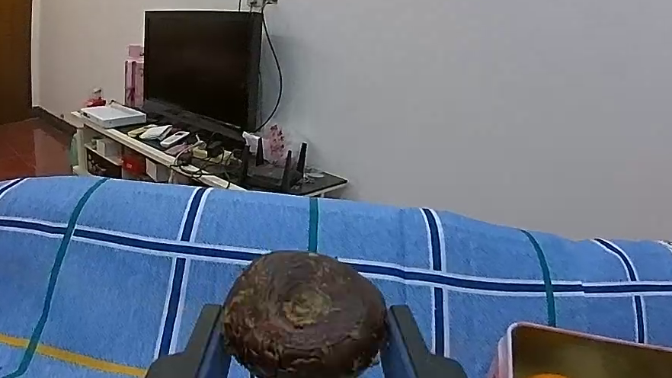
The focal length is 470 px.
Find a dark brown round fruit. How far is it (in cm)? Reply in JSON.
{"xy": [303, 318], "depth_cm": 10.6}
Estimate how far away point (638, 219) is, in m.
0.99
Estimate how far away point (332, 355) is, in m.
0.10
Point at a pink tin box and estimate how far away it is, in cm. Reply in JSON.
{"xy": [640, 363], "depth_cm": 20.6}
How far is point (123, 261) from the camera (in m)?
0.27
